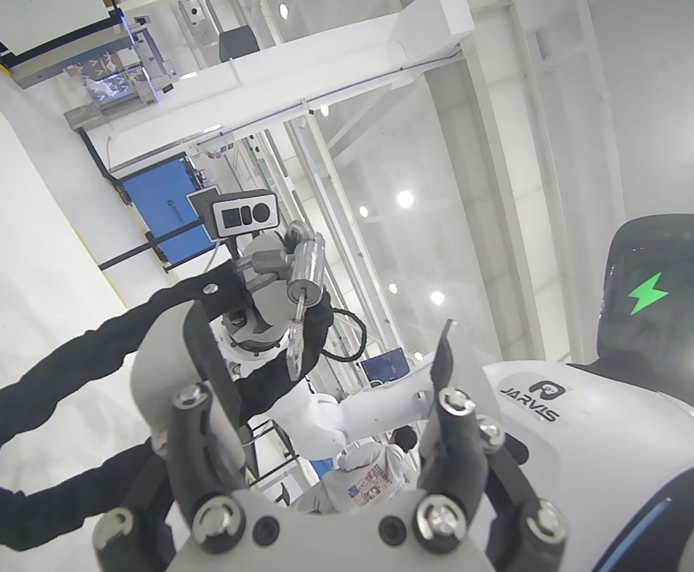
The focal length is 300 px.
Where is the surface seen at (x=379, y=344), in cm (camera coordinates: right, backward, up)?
(67.2, -611.0, -119.8)

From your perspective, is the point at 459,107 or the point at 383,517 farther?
the point at 459,107

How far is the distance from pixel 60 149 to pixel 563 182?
19.731 ft

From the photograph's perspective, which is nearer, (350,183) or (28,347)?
(28,347)

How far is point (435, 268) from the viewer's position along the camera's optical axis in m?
5.45

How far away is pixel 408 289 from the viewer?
6.07 m

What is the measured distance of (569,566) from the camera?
9.12 inches

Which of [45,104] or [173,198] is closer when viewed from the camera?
[45,104]

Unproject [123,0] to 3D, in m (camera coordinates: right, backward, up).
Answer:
(-2.629, -3.433, 3.409)

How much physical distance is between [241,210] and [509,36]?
5263 millimetres

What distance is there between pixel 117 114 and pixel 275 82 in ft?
6.61

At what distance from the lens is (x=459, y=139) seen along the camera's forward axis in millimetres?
4469

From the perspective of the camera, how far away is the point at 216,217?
0.893 feet

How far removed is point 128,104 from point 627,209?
20.988 feet

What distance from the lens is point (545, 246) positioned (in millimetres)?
4374

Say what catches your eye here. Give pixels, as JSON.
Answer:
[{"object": "key", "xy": [297, 342]}, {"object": "lock", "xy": [307, 268]}]

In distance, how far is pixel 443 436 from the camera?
7.6cm

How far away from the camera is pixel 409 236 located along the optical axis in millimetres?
5527
